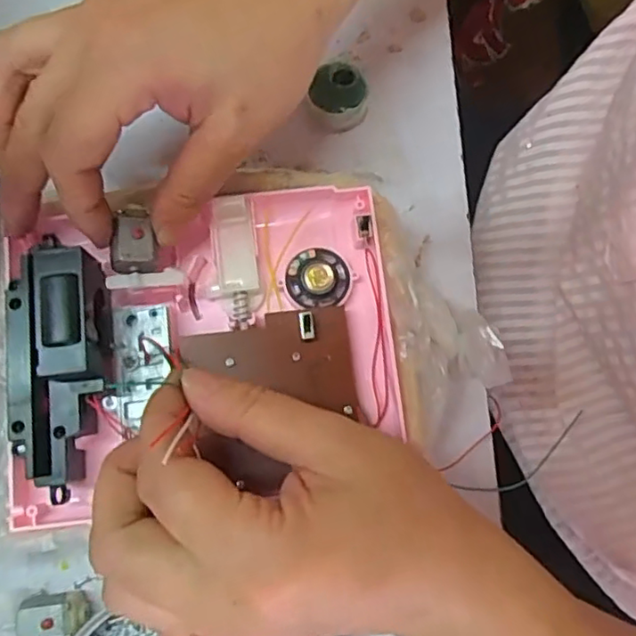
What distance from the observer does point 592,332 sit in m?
0.28

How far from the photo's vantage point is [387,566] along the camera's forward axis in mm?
180

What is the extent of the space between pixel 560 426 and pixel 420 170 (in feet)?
0.53

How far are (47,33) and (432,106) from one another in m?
0.20

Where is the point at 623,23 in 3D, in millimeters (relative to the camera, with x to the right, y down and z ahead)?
(155, -150, 310)

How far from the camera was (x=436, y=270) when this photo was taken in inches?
12.16

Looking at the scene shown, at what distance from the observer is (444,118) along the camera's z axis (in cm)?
32.6

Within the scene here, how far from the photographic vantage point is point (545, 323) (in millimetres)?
342

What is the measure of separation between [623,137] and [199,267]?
0.19m

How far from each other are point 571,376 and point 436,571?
0.17 metres

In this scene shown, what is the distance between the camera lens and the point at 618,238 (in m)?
0.25

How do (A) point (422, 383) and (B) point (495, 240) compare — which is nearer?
(A) point (422, 383)

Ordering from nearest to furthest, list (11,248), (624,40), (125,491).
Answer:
(125,491), (11,248), (624,40)

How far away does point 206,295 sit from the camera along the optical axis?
0.27 metres

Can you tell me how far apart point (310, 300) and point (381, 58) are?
0.15 metres

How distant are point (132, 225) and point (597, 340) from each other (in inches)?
8.38

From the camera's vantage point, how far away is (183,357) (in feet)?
0.83

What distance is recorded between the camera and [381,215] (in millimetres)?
276

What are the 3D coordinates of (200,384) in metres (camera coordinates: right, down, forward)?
(-0.040, 0.023, 0.204)

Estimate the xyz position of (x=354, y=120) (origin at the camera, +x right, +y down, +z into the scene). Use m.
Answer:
(0.020, -0.105, 0.321)

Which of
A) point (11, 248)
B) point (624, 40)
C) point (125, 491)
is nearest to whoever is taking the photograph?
point (125, 491)

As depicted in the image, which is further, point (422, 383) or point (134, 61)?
point (422, 383)
